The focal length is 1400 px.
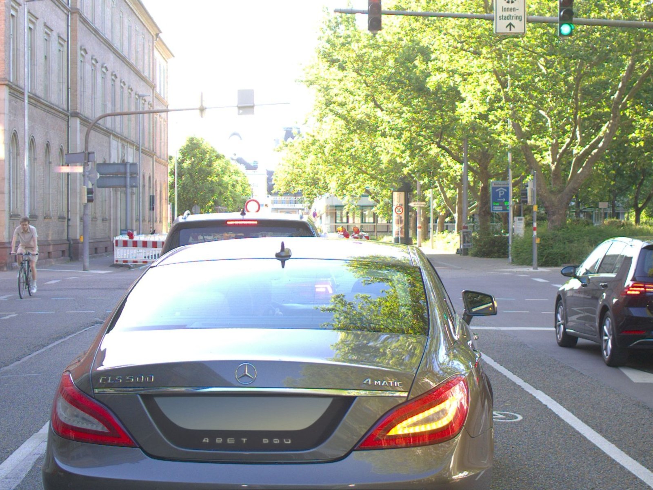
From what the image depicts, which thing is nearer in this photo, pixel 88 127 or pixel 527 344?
pixel 527 344

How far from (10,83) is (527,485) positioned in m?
38.0

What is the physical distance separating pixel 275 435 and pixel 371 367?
1.40ft

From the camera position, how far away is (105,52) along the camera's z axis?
60932 mm

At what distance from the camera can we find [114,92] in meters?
64.0

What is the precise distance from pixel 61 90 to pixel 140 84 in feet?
68.5

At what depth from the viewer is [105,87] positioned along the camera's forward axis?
6088cm

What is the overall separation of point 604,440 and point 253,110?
3856cm

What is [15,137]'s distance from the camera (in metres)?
44.1

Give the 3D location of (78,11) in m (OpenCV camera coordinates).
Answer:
(-9.90, -9.26, 55.76)

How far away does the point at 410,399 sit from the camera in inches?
203

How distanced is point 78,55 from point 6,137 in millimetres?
12473

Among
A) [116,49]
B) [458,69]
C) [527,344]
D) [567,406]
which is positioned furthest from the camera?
[116,49]

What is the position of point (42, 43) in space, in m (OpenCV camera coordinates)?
(-9.91, -6.96, 48.59)

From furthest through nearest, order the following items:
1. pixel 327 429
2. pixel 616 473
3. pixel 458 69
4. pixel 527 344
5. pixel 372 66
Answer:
pixel 372 66 > pixel 458 69 > pixel 527 344 > pixel 616 473 > pixel 327 429

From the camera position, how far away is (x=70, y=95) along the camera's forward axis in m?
54.0

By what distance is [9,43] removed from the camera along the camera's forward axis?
145 feet

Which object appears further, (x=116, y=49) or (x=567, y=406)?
(x=116, y=49)

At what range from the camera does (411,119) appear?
7530 cm

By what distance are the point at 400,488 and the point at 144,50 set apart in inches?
2857

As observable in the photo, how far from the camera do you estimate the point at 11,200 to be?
44150 mm

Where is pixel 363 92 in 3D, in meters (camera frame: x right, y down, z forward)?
(1.87, -7.78, 71.83)

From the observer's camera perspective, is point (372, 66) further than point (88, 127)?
Yes
